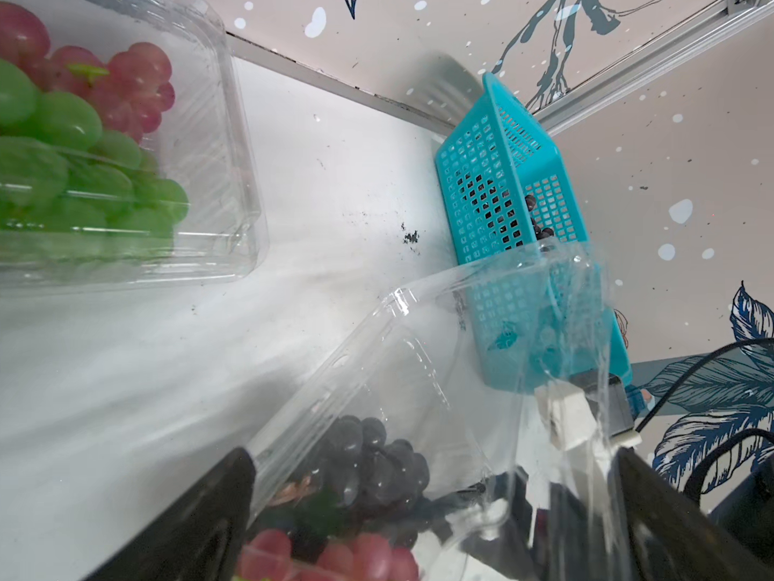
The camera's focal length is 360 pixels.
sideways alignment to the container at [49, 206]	Left: 114 mm.
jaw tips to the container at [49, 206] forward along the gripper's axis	41 mm.
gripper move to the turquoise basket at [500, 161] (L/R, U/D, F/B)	Right: 75 mm, up: 2 mm, forward: 317 mm.
